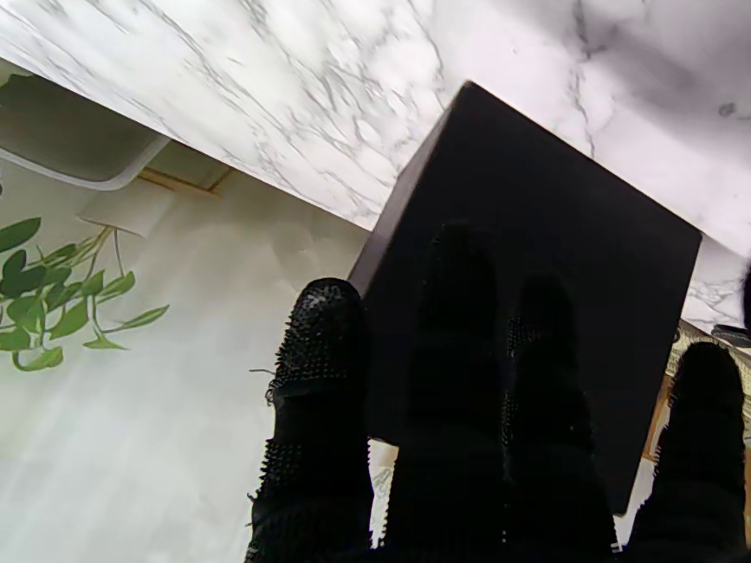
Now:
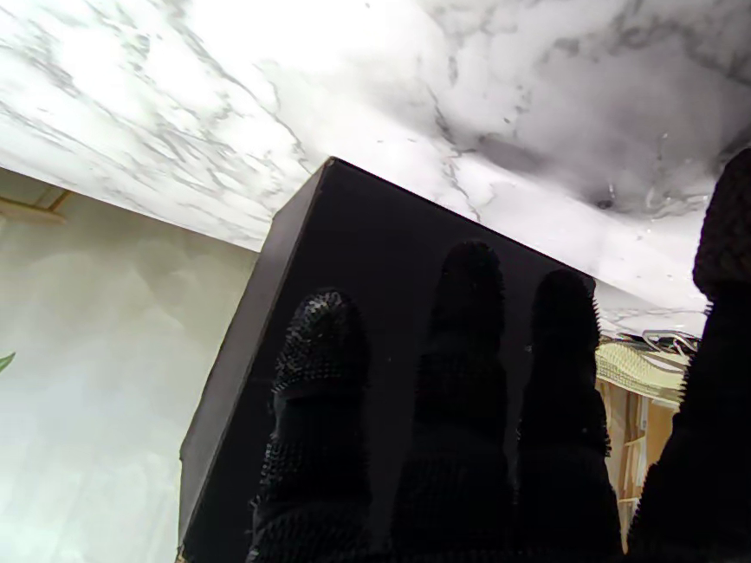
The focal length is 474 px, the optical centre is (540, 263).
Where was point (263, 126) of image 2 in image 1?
[413, 49]
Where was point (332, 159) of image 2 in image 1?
[466, 85]
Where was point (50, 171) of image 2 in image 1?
[220, 143]
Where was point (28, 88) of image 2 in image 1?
[228, 33]
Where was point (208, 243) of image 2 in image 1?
[330, 228]
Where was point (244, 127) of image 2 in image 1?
[397, 53]
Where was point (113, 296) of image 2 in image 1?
[250, 266]
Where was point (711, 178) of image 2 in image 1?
out of view
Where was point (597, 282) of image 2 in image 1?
[702, 240]
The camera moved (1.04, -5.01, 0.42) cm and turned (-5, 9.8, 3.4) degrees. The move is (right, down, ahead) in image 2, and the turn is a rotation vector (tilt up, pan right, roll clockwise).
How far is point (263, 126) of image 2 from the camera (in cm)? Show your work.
Match in image 1: (413, 49)
Lens distortion: small
Without the rotation = (413, 49) rotated by (5, -9.8, -3.4) degrees = (297, -8)
Disparity in y = -8 - 126 = -134 px
Pixels from centre = -8 - 263 = -271 px
Depth = (focal length * move down - pixels from centre * move ahead) / disparity = (474 * (-5.01) - (-271) * 0.42) / (-134) = (-2374.74 - (-113.82)) / (-134) = -2260.92 / (-134) = 16.9 cm
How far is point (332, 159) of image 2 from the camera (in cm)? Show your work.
Match in image 1: (466, 85)
Lens distortion: small
Without the rotation = (466, 85) rotated by (5, -9.8, -3.4) degrees = (362, 34)
Disparity in y = 34 - 159 = -125 px
Pixels from centre = 34 - 263 = -229 px
Depth = (focal length * move down - pixels from centre * move ahead) / disparity = (474 * (-5.01) - (-229) * 0.42) / (-125) = (-2374.74 - (-96.18)) / (-125) = -2278.56 / (-125) = 18.2 cm
